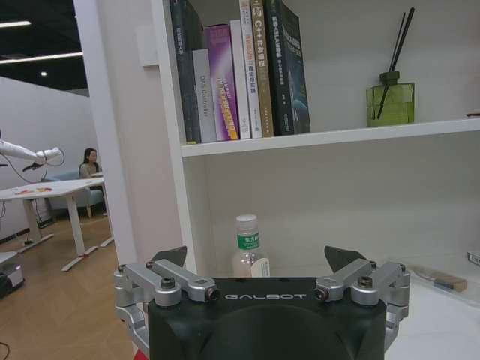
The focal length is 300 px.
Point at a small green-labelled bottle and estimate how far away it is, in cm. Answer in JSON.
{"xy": [397, 112], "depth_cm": 65.9}
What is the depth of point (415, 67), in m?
0.68
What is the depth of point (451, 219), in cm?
73.4
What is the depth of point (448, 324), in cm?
50.3
